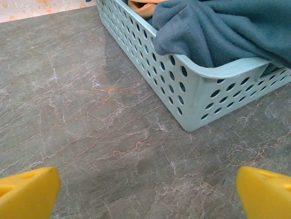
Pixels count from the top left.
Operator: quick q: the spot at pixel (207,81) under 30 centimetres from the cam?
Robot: Yes
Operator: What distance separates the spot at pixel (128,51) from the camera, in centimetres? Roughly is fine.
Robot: Somewhere near 23 centimetres.
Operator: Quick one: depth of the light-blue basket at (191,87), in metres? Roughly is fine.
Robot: The light-blue basket at (191,87) sits about 0.13 metres away.
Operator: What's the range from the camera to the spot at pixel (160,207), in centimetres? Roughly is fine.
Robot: 14 centimetres from the camera.
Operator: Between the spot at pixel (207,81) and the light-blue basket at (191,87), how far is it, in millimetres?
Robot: Just about 15 millimetres.
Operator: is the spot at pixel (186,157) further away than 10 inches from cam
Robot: No
